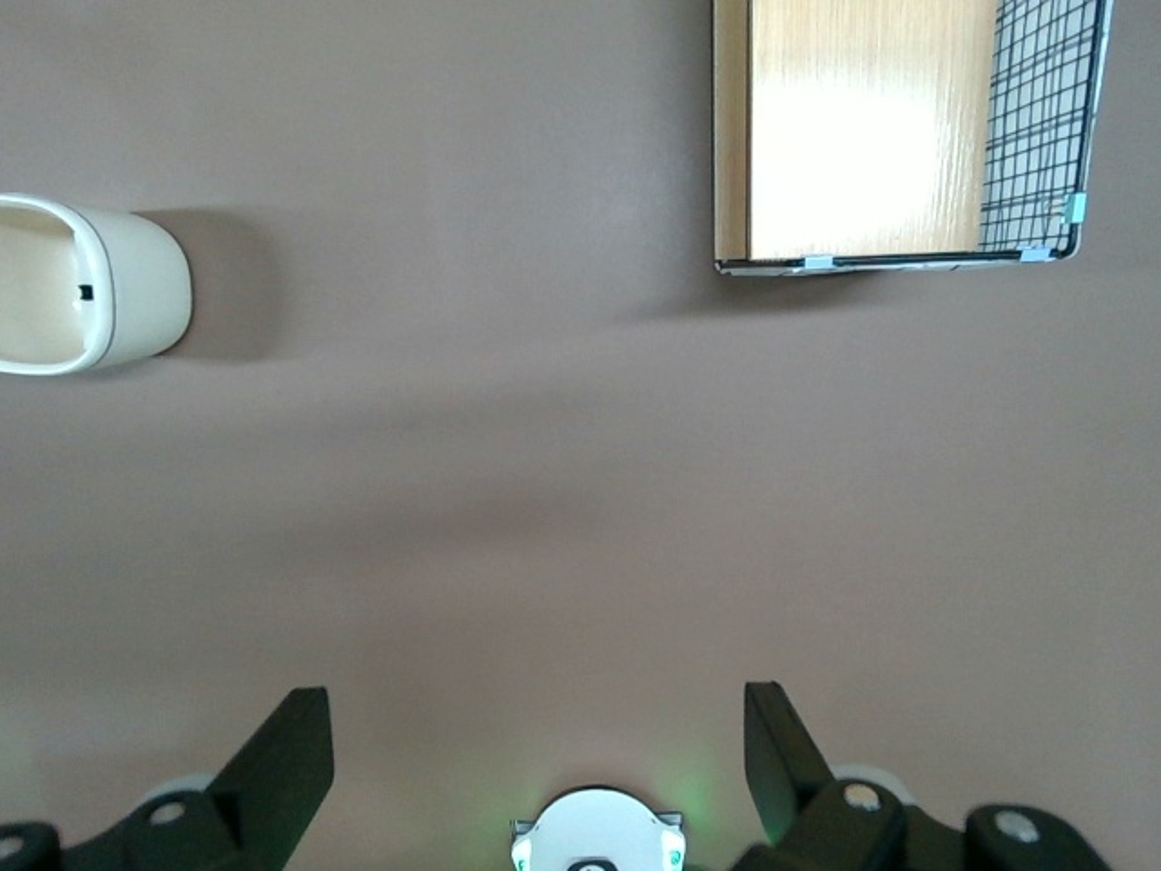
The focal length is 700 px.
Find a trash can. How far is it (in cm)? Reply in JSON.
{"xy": [126, 280], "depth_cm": 53.1}
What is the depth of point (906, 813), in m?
0.13
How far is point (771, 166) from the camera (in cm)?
45.4
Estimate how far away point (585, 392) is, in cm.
65.6
